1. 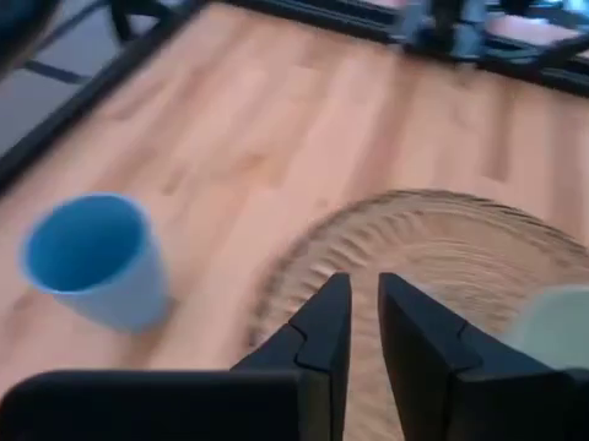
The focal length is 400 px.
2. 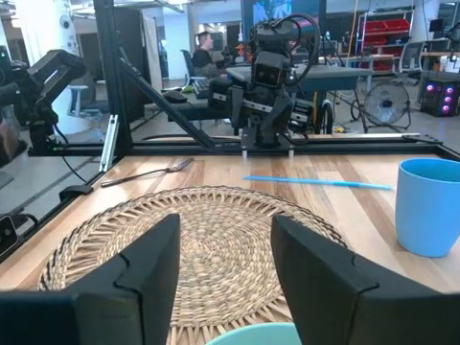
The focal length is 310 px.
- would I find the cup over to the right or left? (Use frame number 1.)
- left
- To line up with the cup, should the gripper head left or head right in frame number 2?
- right
